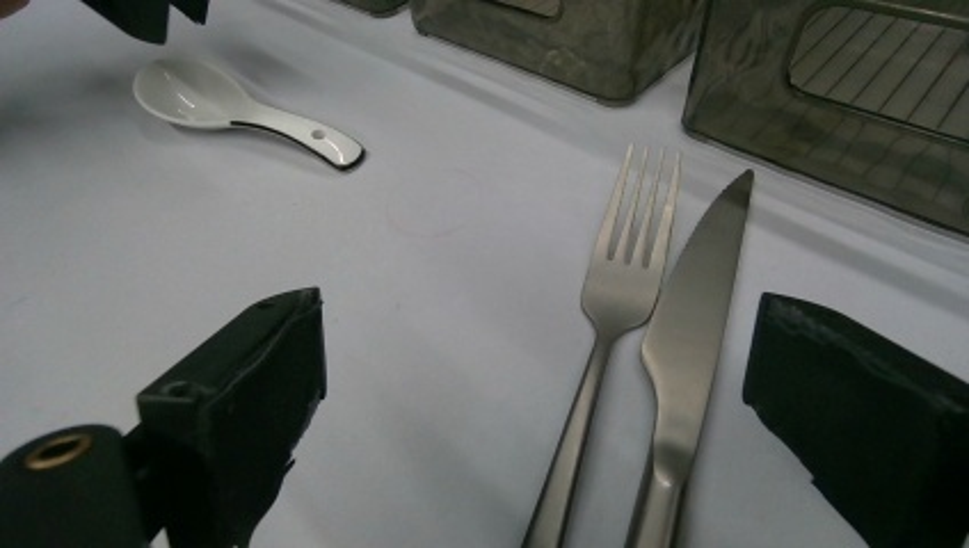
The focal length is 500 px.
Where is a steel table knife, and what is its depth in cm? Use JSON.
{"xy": [684, 334], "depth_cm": 14.6}
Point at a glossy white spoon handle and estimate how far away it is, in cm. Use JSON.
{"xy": [325, 140], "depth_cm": 23.2}
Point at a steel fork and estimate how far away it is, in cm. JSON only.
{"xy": [620, 291], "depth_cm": 15.9}
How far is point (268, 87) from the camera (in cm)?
27.3
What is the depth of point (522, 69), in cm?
25.1
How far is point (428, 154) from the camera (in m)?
0.217
